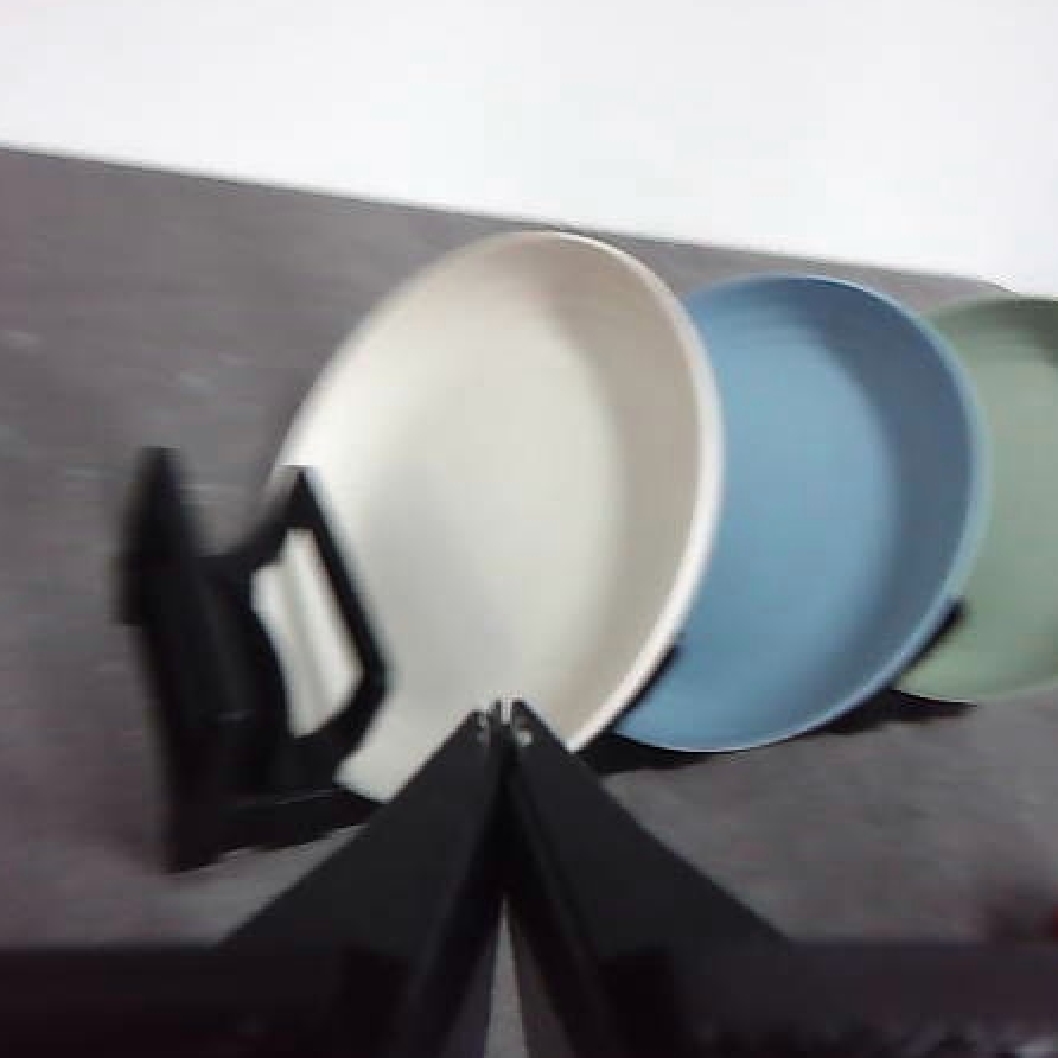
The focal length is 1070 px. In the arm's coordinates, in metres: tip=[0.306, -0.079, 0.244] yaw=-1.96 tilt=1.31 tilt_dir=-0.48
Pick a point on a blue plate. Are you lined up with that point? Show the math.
Blue plate: at (855, 466)
Where the gripper would land if lowered straight down: below the image
Gap right in the image ~ 0.176 m
Gap up in the image ~ 0.277 m
Image right, in the arm's axes = (cos(yaw), sin(yaw)) = (cos(-1.96), sin(-1.96)) = (-0.379, -0.925)
Image up, in the arm's axes = (-sin(yaw), cos(yaw)) = (0.925, -0.379)
Move = gap right * image right + gap up * image up = 0.176 * (-0.379, -0.925) + 0.277 * (0.925, -0.379) = (0.190, -0.268) m
Target = tip + move = (0.306, -0.079) + (0.190, -0.268) = (0.496, -0.347) m
Length of the move = sqrt(0.190**2 + (-0.268)**2) = 0.329 m
Lined up (within 0.02 m)? 0.329 >= 0.02, so no
